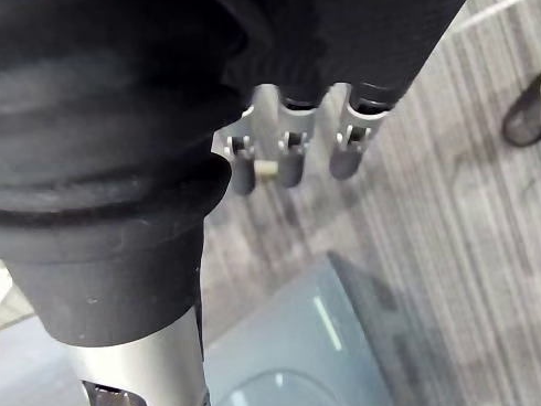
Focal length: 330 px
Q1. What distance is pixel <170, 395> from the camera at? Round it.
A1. 7 cm

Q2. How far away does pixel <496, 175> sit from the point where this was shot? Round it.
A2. 52 cm

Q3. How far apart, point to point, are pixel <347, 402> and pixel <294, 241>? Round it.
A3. 33 cm

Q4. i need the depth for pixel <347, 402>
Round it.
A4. 50 cm

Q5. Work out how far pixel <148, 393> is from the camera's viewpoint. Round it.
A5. 7 cm

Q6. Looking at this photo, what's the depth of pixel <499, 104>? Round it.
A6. 50 cm

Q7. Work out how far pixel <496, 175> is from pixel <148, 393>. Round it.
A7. 60 cm

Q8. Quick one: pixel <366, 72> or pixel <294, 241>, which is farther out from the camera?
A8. pixel <294, 241>

